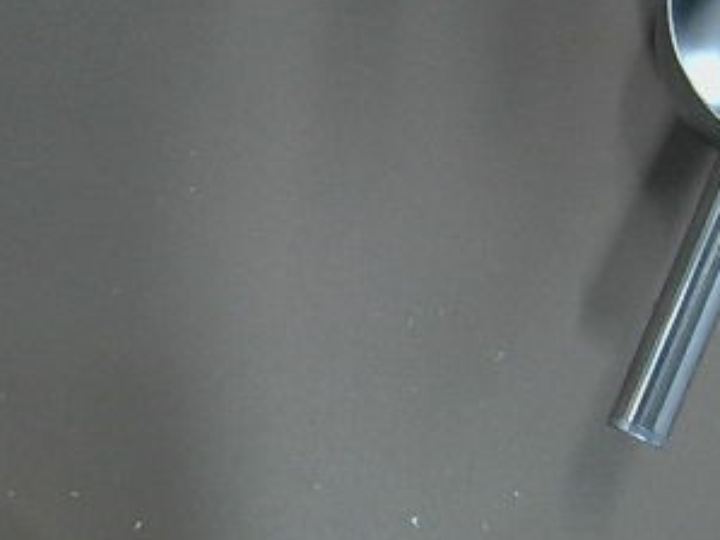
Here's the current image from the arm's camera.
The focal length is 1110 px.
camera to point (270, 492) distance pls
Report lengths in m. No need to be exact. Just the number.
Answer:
0.39
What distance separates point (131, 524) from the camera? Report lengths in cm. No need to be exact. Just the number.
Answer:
39
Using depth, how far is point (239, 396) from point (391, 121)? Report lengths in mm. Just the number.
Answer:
108
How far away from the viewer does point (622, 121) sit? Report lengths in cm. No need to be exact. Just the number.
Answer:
38
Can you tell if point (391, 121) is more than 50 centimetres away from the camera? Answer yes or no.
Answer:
no
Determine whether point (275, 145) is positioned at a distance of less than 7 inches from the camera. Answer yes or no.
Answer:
no
